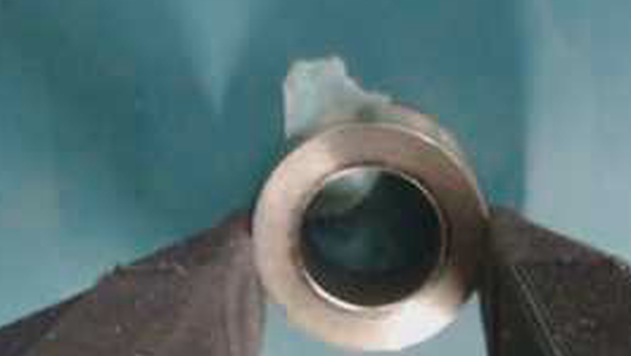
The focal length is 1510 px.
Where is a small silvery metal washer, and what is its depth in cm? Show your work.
Pixel: (383, 188)
Opposite edges: (266, 287), (476, 182)
Apparent size = sqrt((476 - 266)^2 + (287 - 182)^2) = 235 px
Real size: about 2.4 cm
Depth = focal length * real size / apparent size = 1510 * 2.4 / 235 = 15.4 cm
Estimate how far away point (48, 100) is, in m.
0.137
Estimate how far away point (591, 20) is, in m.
0.136
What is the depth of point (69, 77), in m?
0.137
